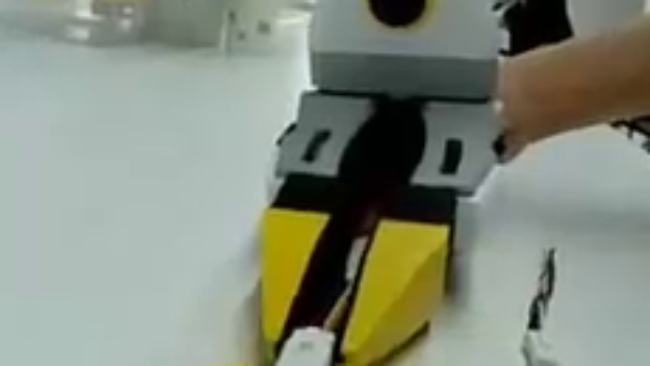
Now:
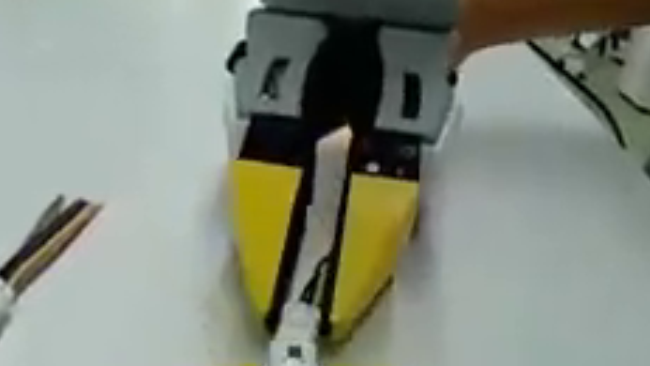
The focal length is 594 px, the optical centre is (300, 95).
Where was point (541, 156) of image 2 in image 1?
out of view
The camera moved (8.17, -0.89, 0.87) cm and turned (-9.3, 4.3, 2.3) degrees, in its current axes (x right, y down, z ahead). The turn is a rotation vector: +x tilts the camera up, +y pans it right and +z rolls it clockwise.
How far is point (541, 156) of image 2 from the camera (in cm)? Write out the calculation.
In image 1: out of view, so can't triangulate
Depth by eye ≈ 31.4 cm
